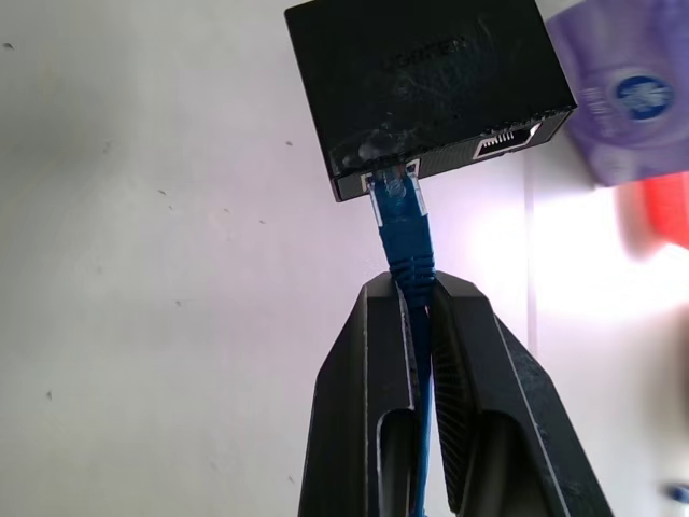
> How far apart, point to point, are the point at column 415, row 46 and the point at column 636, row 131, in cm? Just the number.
22.5
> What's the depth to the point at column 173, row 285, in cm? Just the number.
13.9
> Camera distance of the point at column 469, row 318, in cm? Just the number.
7.3
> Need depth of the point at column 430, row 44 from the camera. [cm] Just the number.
9.1
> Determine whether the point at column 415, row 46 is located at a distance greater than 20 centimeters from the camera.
No.
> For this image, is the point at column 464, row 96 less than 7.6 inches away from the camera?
Yes.
